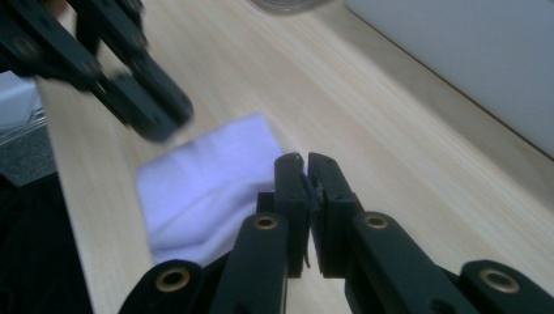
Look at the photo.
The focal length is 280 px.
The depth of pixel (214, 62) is 24.1cm.
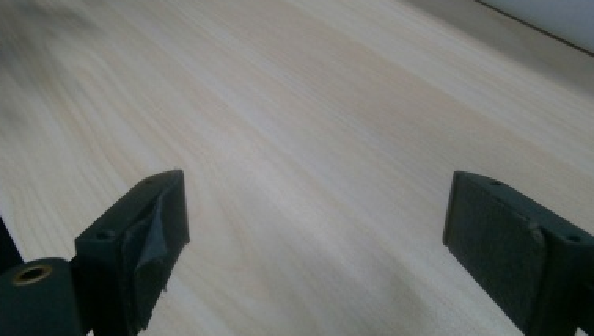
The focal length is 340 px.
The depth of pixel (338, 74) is 18.3cm.
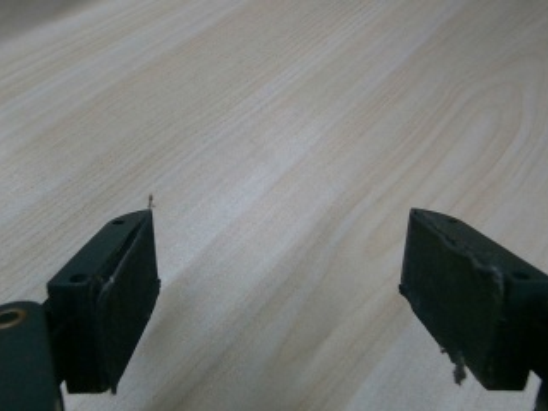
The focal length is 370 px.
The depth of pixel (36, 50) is 15.7cm.
